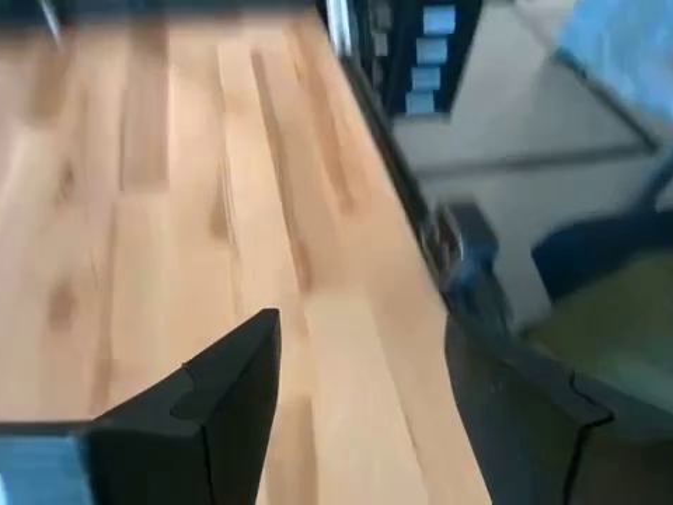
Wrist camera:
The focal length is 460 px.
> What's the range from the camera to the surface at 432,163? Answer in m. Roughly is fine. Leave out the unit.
1.74
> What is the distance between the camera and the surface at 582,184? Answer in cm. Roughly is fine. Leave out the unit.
171
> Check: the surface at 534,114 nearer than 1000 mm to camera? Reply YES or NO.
NO
